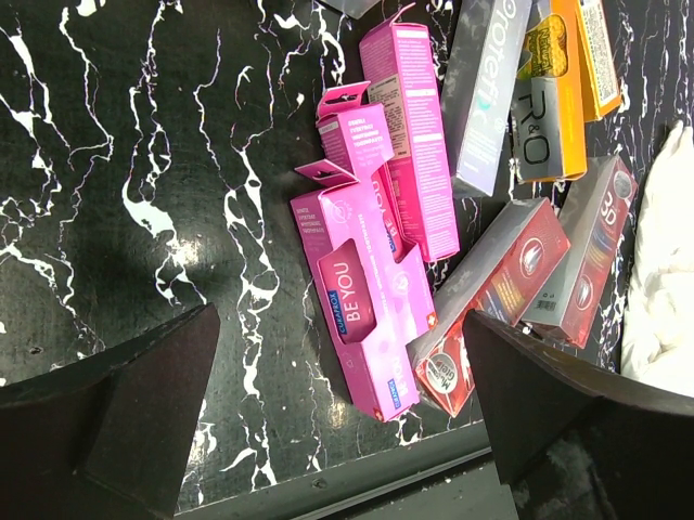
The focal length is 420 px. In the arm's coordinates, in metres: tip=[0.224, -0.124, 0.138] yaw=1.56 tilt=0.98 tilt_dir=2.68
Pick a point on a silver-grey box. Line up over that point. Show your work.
Silver-grey box: at (490, 33)
Going straight down, the gripper lands at: (228, 290)
Error right in the picture ≈ 0.184 m
Error up in the picture ≈ 0.192 m
Picture right, in the arm's axes = (cos(yaw), sin(yaw)) = (cos(1.56), sin(1.56)) = (0.011, 1.000)
Picture up, in the arm's axes = (-sin(yaw), cos(yaw)) = (-1.000, 0.011)
Move = error right · picture right + error up · picture up = 0.184 · (0.011, 1.000) + 0.192 · (-1.000, 0.011) = (-0.190, 0.186) m
Target = tip + move = (0.224, -0.124) + (-0.190, 0.186) = (0.034, 0.062) m
Length of the move = √((-0.190)² + 0.186²) = 0.266 m
Lined up to begin with (within 0.02 m)? 0.266 ≥ 0.02, so no
